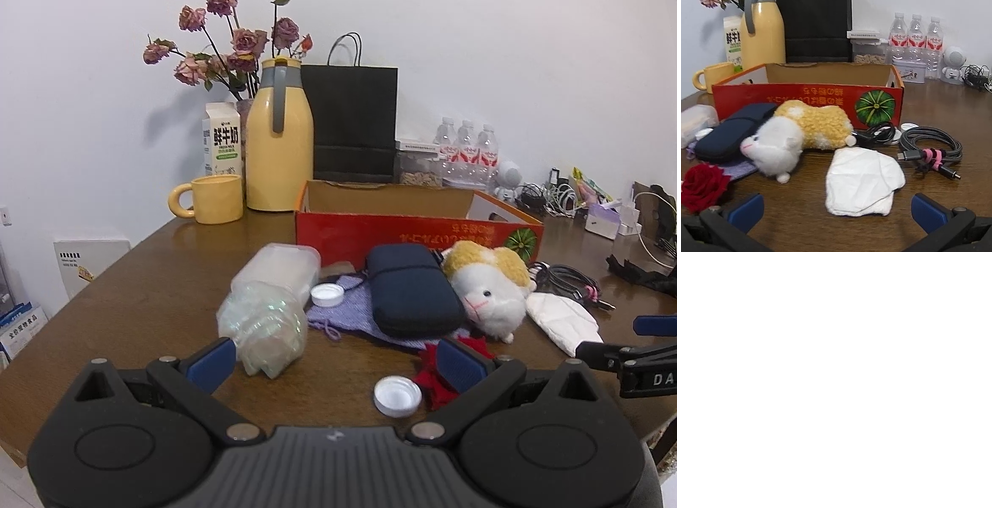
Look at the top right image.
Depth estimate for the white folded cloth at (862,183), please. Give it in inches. 8.4in
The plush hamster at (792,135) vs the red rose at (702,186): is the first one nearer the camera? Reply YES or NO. NO
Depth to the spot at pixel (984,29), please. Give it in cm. 65.3cm
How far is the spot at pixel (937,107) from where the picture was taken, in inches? 18.2in
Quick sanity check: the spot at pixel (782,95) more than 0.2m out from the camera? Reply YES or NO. YES
